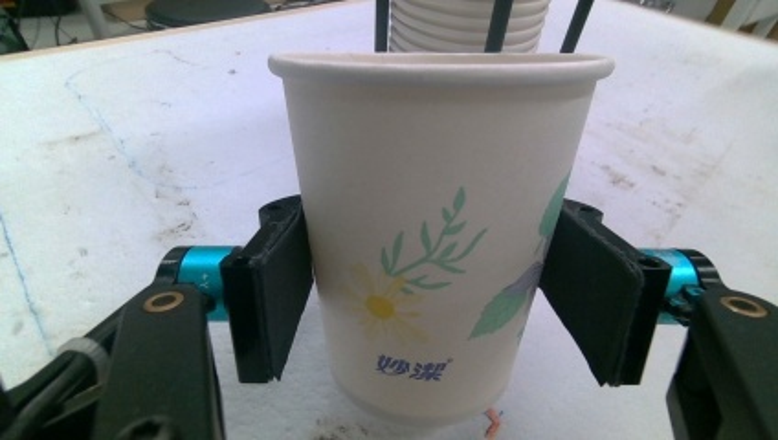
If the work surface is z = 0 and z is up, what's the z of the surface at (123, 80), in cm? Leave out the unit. 0.0
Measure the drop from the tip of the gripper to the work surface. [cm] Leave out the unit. 4.0
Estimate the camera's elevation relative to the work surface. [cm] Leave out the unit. 12.0
